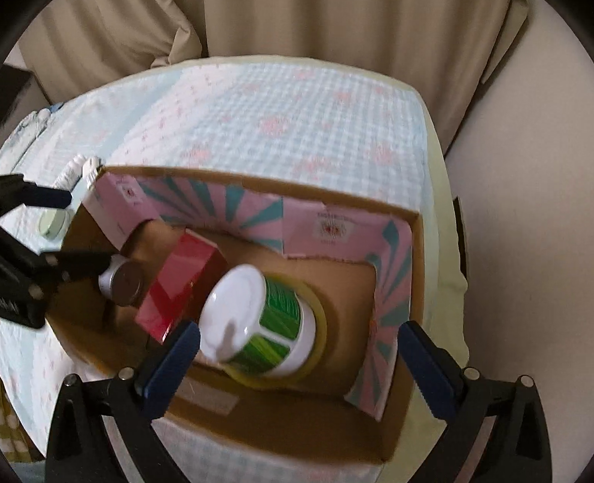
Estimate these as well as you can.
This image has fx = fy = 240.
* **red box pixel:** (182, 287)
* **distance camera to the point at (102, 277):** 165 millimeters
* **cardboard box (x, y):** (281, 427)
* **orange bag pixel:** no orange bag in view
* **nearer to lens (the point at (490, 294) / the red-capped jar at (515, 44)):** not in the image
